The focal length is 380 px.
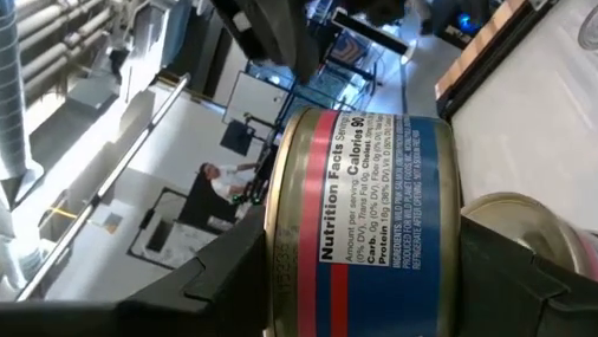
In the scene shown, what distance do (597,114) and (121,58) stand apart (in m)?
4.10

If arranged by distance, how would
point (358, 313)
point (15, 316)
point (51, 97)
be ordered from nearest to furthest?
point (15, 316) → point (358, 313) → point (51, 97)

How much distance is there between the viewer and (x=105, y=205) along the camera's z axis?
12.931 feet

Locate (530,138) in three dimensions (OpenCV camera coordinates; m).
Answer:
(0.376, -0.048, 0.603)

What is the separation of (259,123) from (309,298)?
14.791 feet

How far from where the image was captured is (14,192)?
2.83m

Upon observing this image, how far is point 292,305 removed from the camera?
0.09 m

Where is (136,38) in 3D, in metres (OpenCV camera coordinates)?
(-1.727, -1.384, 4.079)

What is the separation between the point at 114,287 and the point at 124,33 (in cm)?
248.6

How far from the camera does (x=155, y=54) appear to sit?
433.5 cm

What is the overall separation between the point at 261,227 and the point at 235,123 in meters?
4.29

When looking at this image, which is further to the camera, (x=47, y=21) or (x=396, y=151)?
(x=47, y=21)

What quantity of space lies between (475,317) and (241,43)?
0.21 m

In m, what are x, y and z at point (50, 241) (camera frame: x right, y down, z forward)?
(-2.362, 0.696, 3.706)

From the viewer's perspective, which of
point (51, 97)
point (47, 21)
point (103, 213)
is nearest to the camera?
point (47, 21)

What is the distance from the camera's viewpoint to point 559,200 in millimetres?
503

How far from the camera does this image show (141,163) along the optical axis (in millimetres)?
4186

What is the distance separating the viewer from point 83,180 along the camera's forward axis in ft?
12.74

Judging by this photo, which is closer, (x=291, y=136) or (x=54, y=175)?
(x=291, y=136)

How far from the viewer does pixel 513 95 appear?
0.69m

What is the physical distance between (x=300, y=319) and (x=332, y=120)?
0.164 ft

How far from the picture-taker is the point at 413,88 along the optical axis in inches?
138.01
